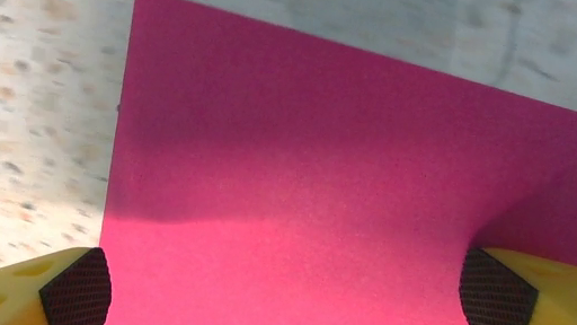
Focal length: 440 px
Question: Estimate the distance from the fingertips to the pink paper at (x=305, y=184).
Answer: 0.7 inches

